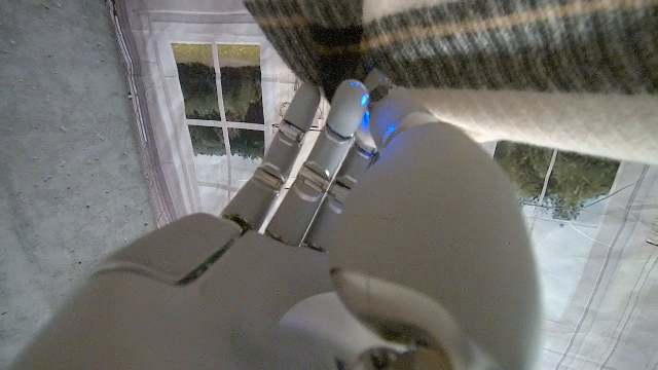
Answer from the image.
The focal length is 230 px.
Estimate the true distance between the surface at (79, 224) and the surface at (228, 83).
a: 40.4 cm
b: 23.2 cm
c: 70.3 cm
a
In this image, which is closer: the surface at (601, 197) or the surface at (104, 94)?
a: the surface at (601, 197)
b: the surface at (104, 94)
a
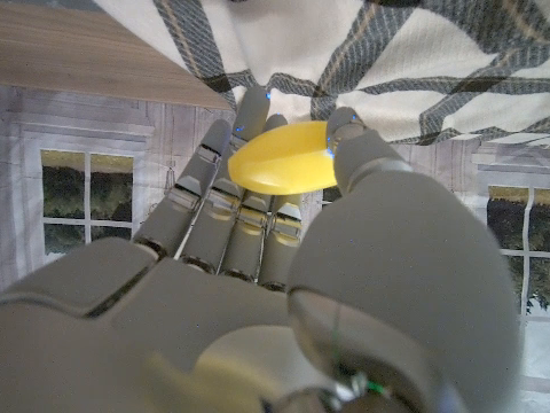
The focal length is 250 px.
Estimate the true distance between the scarf at (438, 57) and the surface at (484, 84).
a: 10.5 cm
b: 5.9 cm
a
In this image, which is closer: the surface at (484, 84) or the scarf at (438, 57)?
a: the scarf at (438, 57)
b: the surface at (484, 84)
a
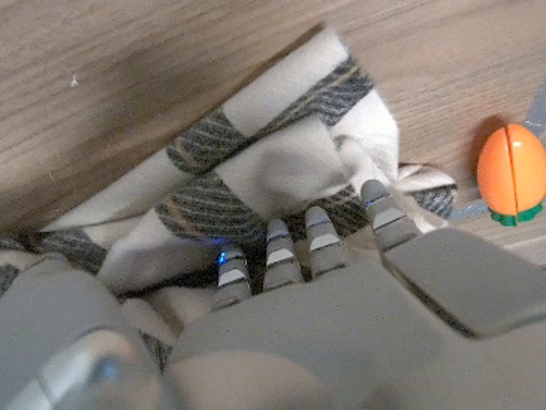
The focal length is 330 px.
Estimate the true distance between the orange toy carrot at (512, 171) and the surface at (246, 92).
a: 24.8 cm
b: 8.6 cm
c: 12.3 cm
d: 17.5 cm
d
In this image, which is closer: the surface at (50, 35) or the orange toy carrot at (512, 171)?
a: the surface at (50, 35)
b: the orange toy carrot at (512, 171)
a
